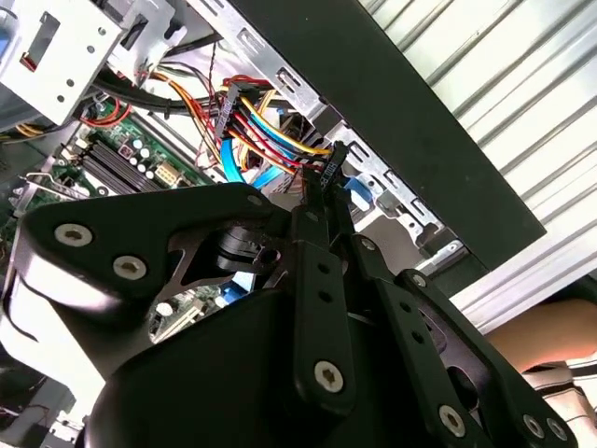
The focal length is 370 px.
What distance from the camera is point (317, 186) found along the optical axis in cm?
14.7

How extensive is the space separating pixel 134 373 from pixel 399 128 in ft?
0.504

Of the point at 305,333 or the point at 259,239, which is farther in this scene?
the point at 259,239

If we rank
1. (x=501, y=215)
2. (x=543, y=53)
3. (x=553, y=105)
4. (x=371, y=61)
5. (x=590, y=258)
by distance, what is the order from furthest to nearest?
1. (x=590, y=258)
2. (x=553, y=105)
3. (x=543, y=53)
4. (x=501, y=215)
5. (x=371, y=61)

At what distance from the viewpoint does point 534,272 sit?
1.400ft

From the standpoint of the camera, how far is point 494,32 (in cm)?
31.1

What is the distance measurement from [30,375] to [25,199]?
0.569ft

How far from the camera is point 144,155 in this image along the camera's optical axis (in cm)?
34.5

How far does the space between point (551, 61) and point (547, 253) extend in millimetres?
209

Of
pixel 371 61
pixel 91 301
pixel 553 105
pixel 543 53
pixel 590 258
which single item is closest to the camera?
pixel 91 301

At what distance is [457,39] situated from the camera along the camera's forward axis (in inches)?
12.41

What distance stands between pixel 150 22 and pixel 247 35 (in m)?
0.143

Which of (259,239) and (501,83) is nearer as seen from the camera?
(259,239)

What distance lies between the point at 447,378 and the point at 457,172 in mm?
131

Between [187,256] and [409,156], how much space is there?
0.413ft

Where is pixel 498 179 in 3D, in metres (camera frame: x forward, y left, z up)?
(0.185, -0.102, 0.022)

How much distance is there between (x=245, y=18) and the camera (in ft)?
0.503

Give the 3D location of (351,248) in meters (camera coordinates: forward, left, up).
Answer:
(0.124, -0.018, -0.009)

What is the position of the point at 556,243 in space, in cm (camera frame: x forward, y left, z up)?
(40.7, -28.9, -2.3)

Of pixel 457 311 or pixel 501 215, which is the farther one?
pixel 501 215

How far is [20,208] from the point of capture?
1.187 feet

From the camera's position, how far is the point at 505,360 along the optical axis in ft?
0.320

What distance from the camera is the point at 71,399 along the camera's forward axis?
385 millimetres
